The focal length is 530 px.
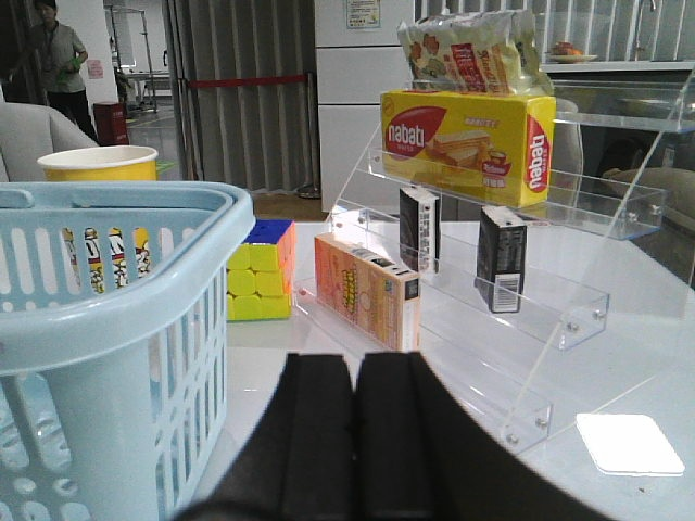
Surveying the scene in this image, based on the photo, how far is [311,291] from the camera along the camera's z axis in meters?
0.622

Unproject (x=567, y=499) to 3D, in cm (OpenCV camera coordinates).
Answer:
(2.9, 3.3, 7.0)

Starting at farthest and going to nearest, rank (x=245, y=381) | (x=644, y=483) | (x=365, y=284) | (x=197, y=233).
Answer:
(x=365, y=284) → (x=245, y=381) → (x=644, y=483) → (x=197, y=233)

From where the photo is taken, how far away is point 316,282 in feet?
1.989

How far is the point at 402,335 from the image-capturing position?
486 mm

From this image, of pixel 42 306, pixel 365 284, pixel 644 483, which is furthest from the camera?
pixel 365 284

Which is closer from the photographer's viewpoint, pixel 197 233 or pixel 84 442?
pixel 84 442

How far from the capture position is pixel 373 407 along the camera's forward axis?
3.68 inches

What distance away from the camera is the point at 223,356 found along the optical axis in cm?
39.5

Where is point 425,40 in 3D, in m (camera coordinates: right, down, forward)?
(0.082, -0.209, 0.543)

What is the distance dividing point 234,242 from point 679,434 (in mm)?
357

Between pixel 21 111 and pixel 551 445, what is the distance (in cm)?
176.8

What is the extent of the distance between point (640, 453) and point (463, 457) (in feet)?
1.252

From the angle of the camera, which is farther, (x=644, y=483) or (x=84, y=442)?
(x=644, y=483)

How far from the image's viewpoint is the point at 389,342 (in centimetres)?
50.4

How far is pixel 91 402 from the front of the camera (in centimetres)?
22.7

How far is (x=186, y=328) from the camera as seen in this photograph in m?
0.297

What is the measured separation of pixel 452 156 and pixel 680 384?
0.279 meters

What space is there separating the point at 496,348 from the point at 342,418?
464 mm

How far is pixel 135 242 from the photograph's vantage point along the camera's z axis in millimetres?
407

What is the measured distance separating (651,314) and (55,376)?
1.916 feet

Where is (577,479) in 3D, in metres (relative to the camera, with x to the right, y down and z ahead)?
(0.157, 0.156, 0.364)

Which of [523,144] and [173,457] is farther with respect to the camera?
[523,144]
